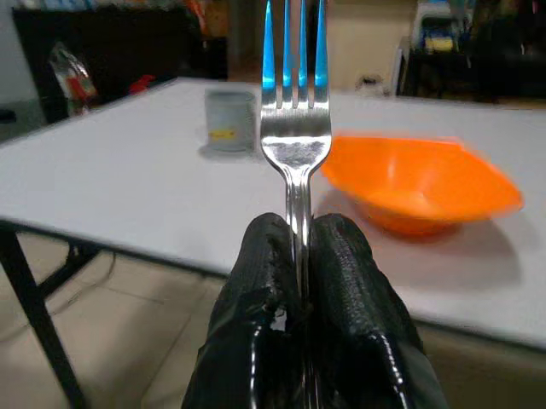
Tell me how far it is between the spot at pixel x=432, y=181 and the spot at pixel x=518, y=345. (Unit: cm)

18.1 cm

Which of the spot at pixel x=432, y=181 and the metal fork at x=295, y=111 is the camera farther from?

the spot at pixel x=432, y=181

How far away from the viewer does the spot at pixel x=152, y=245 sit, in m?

0.339 m

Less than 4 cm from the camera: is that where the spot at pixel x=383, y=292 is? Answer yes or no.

no

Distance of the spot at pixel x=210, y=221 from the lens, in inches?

14.6 in

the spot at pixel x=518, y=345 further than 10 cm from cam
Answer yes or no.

yes

